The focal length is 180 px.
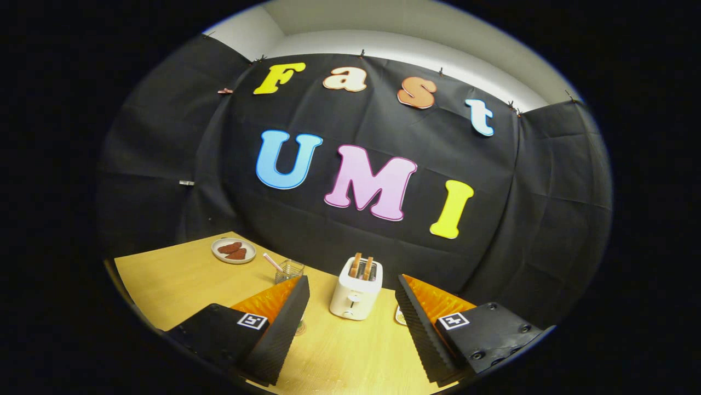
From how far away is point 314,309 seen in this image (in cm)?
43.3

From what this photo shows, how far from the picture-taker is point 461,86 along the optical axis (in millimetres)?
670

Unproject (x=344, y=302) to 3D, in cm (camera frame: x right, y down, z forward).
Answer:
(-3.0, 30.5, 42.1)

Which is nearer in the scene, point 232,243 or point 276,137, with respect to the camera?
point 232,243

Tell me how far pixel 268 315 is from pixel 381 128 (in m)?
0.825

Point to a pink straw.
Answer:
(272, 261)

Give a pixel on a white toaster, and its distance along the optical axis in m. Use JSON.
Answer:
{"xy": [355, 296], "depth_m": 0.413}

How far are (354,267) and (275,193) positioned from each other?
0.557m

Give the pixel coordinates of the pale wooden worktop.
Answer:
[181,285]

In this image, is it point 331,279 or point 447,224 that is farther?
point 447,224

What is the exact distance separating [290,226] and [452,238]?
758 mm

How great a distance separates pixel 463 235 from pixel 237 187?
1.182 m

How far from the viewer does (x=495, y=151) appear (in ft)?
2.217

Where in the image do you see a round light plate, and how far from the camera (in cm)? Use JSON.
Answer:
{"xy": [234, 250], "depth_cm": 63.2}

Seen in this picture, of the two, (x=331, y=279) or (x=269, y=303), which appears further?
(x=331, y=279)

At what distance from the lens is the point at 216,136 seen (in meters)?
0.802

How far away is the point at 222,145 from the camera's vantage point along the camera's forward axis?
821mm

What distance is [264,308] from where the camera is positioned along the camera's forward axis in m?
0.082

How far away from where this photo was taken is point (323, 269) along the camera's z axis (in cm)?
80.3

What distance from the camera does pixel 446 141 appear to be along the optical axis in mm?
707

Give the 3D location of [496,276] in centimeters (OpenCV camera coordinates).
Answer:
(73.4, 42.6, 64.1)
